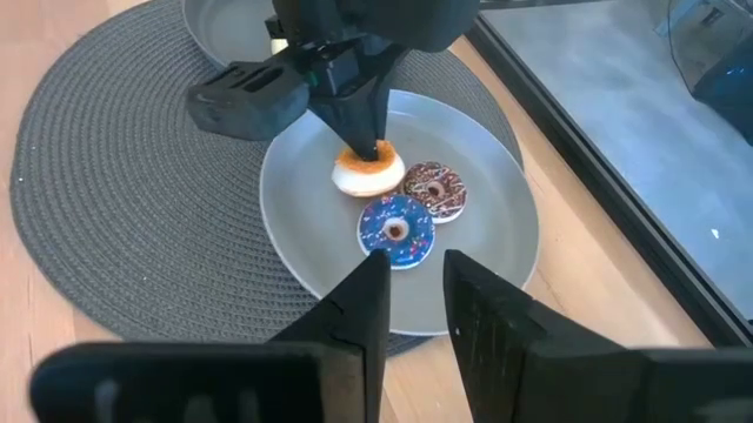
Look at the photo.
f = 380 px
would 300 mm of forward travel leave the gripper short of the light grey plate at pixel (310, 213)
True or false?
false
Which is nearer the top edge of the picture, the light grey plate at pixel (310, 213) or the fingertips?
the light grey plate at pixel (310, 213)
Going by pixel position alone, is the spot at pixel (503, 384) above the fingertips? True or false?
false
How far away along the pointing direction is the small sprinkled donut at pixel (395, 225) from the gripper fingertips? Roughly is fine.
approximately 13 cm
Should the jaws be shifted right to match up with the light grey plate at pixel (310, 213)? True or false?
false
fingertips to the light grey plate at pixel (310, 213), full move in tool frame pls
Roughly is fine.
left: 6 cm / down: 4 cm / forward: 14 cm
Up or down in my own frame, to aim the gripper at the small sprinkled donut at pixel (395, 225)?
down
